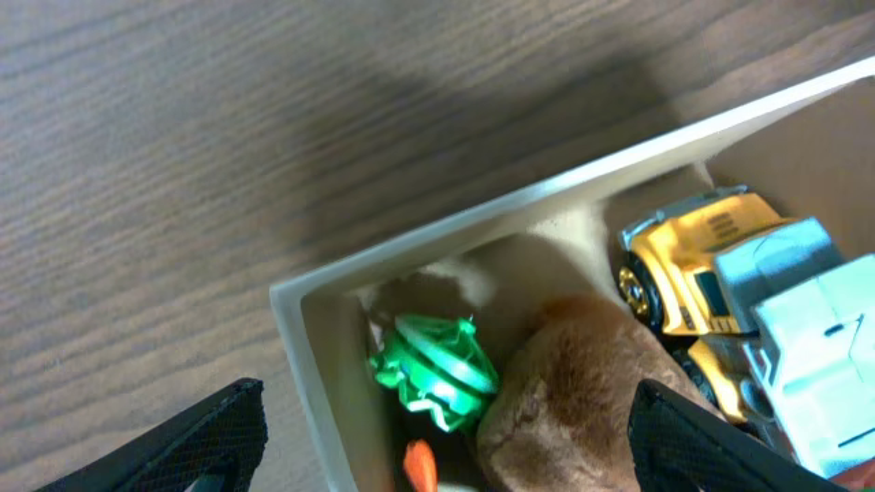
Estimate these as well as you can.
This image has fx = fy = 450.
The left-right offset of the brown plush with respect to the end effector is 1.3 in to the right.
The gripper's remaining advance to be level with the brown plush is 0.9 in.
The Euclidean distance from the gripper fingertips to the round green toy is 2.6 in.
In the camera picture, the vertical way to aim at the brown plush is down.
